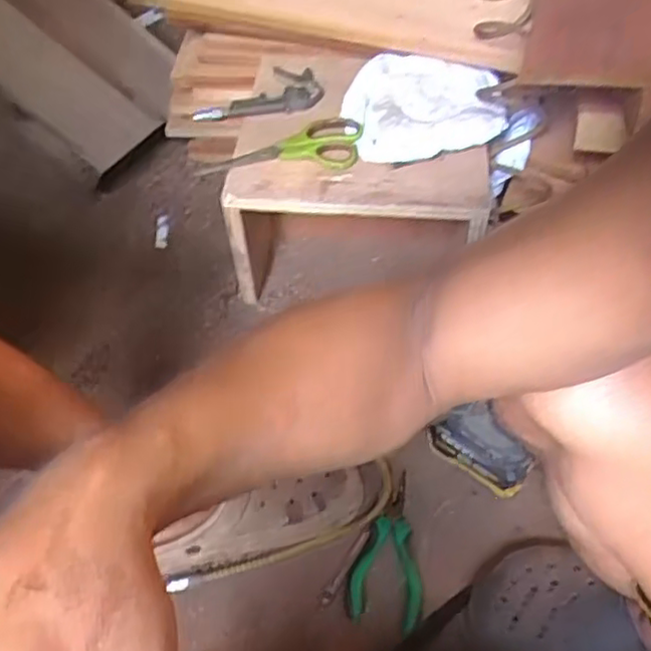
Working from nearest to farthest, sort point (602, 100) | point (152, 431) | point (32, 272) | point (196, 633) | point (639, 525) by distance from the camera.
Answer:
point (152, 431) < point (639, 525) < point (196, 633) < point (602, 100) < point (32, 272)

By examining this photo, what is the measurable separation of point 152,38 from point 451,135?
788 mm

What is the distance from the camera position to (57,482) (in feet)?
0.693

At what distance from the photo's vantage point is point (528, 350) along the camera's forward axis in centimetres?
30.7

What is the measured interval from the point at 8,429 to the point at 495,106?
0.655 metres

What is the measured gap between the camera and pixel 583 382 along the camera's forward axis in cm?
33.5

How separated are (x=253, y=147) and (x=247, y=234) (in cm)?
10.4

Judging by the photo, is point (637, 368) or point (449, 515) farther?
point (449, 515)

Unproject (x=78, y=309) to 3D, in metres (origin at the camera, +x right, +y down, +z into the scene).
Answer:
(-0.360, -0.023, 0.989)

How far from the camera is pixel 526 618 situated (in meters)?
0.621

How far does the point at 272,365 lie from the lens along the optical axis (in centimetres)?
28.3

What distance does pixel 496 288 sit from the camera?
0.306m

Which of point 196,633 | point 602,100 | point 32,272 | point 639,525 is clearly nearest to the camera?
point 639,525

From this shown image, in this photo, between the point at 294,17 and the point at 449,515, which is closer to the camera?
the point at 449,515

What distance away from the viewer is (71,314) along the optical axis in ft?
3.235

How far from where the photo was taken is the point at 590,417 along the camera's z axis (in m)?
0.346

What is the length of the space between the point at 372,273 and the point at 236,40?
37.9cm

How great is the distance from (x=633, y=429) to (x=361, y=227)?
2.064ft

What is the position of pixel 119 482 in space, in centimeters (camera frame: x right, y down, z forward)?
(-6.6, 5.0, 21.5)

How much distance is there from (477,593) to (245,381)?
0.466 m

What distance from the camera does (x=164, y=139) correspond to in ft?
3.538

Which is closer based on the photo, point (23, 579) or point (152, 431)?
point (23, 579)

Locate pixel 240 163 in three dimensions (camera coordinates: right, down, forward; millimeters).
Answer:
(-97, -186, 776)
